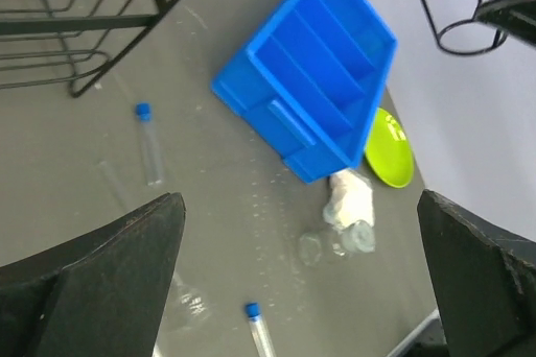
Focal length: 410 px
Prompt: sideways move needed to align with the blue bin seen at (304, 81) in cm?
Response: 0.6 centimeters right.

Prompt: distance from fingertips to the small vial seen at (150, 149) in cm?
Response: About 30.7 centimeters.

Prompt: I need the approach-axis distance from the fingertips to the blue bin. In cm, please.
Response: About 34.5 centimeters.

